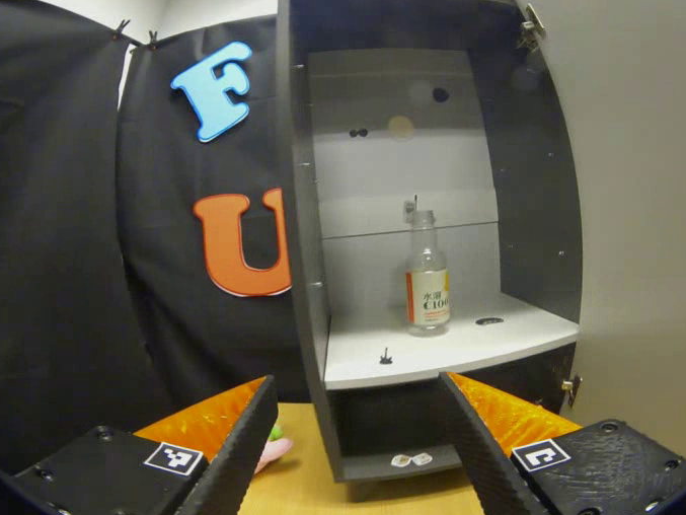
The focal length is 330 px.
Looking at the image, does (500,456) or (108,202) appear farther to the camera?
(108,202)

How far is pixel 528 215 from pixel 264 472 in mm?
762

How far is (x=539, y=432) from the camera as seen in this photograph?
0.274 feet

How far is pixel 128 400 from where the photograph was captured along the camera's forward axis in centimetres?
72.1

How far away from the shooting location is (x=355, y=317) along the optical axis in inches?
23.27

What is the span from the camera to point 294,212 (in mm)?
318

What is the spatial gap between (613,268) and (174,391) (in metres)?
1.183

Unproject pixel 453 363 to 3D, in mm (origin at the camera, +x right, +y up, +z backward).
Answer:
(132, -149, -360)

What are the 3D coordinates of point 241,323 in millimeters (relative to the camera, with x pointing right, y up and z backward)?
(-284, -213, -861)

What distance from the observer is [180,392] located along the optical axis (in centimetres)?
90.6

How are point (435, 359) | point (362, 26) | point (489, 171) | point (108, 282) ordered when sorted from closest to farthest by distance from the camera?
point (435, 359) → point (362, 26) → point (489, 171) → point (108, 282)

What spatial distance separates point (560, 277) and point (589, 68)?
35.6 centimetres

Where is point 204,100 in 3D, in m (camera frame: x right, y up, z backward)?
(-0.454, 0.556, -0.856)

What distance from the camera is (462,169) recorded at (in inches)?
23.76

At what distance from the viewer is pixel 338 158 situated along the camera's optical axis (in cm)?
61.4

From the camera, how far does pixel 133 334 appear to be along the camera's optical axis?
801 millimetres

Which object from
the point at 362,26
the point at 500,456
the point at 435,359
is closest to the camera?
the point at 500,456

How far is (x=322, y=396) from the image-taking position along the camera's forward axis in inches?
13.64

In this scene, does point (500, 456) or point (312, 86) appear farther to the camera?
point (312, 86)

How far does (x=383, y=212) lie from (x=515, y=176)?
0.267m

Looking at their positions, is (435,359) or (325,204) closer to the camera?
(435,359)

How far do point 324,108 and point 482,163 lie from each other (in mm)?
356

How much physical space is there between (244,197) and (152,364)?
2.159 ft
